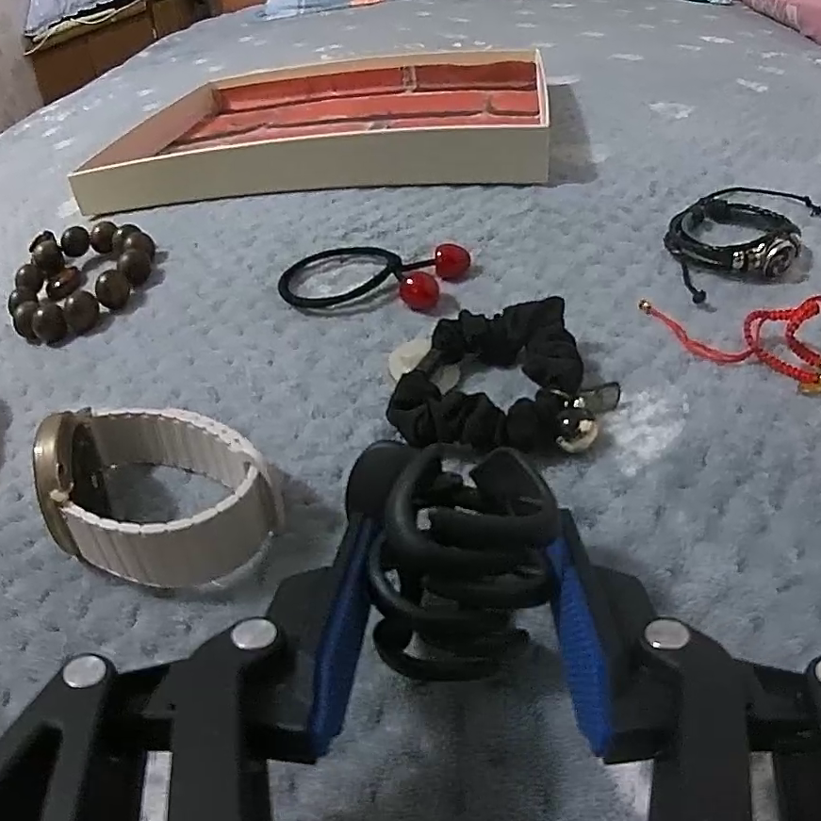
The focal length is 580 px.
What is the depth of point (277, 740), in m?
0.061
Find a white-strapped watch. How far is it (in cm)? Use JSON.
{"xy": [201, 548], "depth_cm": 12.7}
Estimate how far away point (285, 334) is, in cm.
22.5
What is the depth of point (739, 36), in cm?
77.4
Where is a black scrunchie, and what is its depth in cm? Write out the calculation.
Position in the image: (526, 336)
Endpoints: (392, 397), (583, 367)
Span in the image = √((583 - 392)² + (397 - 367)²) = 193 px
Real span ≈ 5.9 cm
Distance from the camera = focal length × real span / span in the image = 580 × 5.9 / 193 = 17.7 cm
